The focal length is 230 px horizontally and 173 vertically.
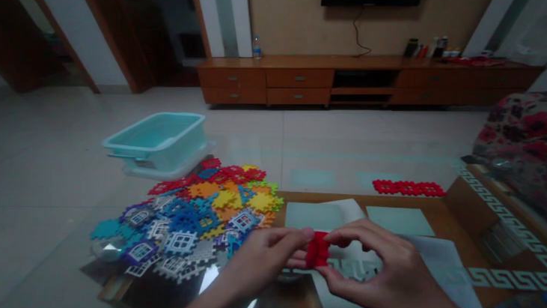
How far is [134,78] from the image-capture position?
238.8cm

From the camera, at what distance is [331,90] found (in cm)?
177.1

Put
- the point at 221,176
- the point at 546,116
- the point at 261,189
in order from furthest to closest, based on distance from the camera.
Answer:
the point at 546,116, the point at 221,176, the point at 261,189

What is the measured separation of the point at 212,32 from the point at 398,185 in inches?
78.45

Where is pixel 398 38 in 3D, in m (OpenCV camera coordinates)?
(1.039, -1.266, 1.778)

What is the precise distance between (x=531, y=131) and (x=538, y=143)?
0.069m

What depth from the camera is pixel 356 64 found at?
181.4cm

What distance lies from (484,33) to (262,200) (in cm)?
237.9

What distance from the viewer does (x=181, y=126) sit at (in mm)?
651

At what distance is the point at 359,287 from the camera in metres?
0.239

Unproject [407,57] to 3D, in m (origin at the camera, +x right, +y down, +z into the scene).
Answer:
(1.193, -1.128, 1.909)

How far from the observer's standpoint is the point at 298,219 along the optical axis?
0.642 meters

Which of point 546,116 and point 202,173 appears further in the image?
point 546,116

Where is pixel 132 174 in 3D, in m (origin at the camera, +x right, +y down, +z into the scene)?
(-0.403, 0.073, 0.692)

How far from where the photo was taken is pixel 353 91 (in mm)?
1760

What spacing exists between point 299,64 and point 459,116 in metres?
1.420

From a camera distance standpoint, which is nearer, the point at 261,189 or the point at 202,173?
the point at 261,189

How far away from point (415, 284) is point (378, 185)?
39.7 cm

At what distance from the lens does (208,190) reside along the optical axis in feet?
1.883

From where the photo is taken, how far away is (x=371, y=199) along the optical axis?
2.728ft

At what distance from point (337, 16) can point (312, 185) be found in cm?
166.7

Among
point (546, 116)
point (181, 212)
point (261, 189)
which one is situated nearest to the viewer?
point (181, 212)
